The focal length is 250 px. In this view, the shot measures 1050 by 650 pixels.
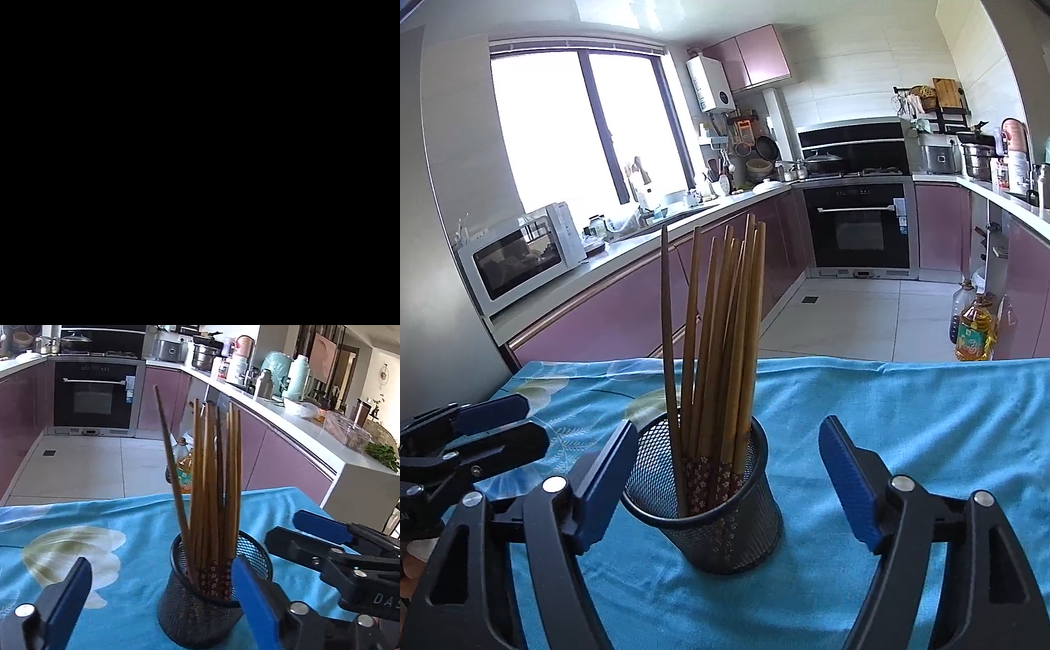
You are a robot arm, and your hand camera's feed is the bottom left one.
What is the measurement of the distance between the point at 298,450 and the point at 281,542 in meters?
0.77

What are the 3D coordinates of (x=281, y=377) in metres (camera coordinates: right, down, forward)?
(0.564, -0.730, 1.491)

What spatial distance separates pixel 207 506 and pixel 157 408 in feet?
7.54

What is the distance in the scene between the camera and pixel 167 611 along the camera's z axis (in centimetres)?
21.0

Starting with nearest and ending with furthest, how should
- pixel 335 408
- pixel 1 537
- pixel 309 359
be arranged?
pixel 1 537 → pixel 335 408 → pixel 309 359

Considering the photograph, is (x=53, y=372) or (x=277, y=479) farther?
(x=53, y=372)

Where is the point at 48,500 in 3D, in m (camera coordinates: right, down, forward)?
(-0.955, 0.075, 1.364)

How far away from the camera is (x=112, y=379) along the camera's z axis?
203.3cm

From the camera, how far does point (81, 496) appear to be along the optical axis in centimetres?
149.2

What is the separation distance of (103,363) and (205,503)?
222.4 centimetres

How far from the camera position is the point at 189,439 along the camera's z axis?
2047 millimetres

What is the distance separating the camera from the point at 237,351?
5.391 ft

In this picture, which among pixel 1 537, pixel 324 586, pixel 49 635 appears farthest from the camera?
pixel 324 586

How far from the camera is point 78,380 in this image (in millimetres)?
1907

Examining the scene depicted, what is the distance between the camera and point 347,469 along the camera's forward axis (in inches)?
25.34

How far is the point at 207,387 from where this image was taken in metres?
1.71

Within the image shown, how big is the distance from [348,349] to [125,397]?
3967 millimetres

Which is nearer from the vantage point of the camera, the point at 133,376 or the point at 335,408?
the point at 133,376

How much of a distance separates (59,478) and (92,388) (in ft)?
3.19

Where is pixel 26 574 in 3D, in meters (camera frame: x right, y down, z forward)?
(-0.194, 0.100, 0.219)

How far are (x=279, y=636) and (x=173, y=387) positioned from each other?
2.41 m

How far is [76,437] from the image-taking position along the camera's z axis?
7.155ft

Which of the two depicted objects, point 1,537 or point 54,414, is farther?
point 54,414
